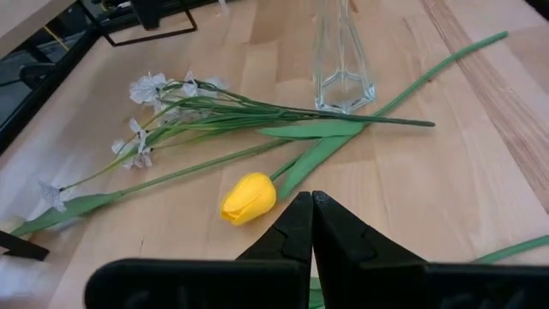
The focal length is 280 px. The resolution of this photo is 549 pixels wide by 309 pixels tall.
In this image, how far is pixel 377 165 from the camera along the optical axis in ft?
0.752

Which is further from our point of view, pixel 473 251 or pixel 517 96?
pixel 517 96

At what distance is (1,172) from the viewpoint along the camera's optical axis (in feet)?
1.260

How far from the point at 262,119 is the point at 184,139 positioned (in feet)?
0.333

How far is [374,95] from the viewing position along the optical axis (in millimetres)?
277

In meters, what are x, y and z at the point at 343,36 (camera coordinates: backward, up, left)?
(-0.236, 0.103, -0.057)

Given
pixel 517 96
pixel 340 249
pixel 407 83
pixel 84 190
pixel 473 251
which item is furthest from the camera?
pixel 84 190

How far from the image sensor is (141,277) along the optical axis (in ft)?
0.113

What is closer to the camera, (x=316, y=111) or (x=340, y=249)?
(x=340, y=249)

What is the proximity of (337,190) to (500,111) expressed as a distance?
15.1 centimetres

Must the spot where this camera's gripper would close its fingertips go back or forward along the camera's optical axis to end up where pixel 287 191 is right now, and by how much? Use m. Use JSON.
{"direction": "forward", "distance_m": 0.122}

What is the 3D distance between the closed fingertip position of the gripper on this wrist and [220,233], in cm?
14.1

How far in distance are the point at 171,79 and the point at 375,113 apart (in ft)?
0.987

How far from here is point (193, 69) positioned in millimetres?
414

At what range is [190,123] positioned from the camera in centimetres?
29.9

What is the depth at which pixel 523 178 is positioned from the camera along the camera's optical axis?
19.1cm

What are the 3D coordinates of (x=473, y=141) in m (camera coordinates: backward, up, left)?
(-0.219, 0.013, -0.157)

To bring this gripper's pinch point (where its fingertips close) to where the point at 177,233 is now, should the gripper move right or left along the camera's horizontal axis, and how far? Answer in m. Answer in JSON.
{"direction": "left", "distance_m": 0.098}

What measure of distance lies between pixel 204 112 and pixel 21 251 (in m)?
0.209

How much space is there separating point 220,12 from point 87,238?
17.27 inches

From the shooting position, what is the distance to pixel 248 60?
38.6cm

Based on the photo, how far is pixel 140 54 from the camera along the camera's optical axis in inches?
19.72

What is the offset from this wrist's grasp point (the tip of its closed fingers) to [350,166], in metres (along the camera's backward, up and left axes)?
(-0.126, 0.012, -0.052)

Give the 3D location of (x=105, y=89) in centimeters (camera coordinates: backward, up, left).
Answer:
(-45.5, 11.2, 28.4)

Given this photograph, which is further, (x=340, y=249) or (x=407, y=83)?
(x=407, y=83)

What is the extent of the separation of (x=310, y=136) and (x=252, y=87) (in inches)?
5.26

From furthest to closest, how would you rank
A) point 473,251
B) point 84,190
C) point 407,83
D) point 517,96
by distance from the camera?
point 84,190 → point 407,83 → point 517,96 → point 473,251
